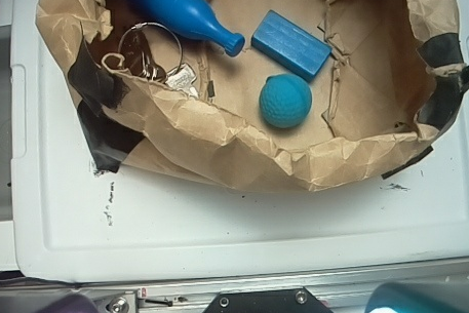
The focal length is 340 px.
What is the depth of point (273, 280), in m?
0.273
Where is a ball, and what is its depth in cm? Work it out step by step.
Position in the image: (284, 100)
Opposite edges: (285, 73), (285, 128)
Span in pixels = 128 - 73 = 55 px
True span ~ 4.1 cm
Distance from the camera = focal length * true span / span in pixels = 340 * 4.1 / 55 = 25.3 cm
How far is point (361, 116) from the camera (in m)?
0.275
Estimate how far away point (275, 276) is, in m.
0.274
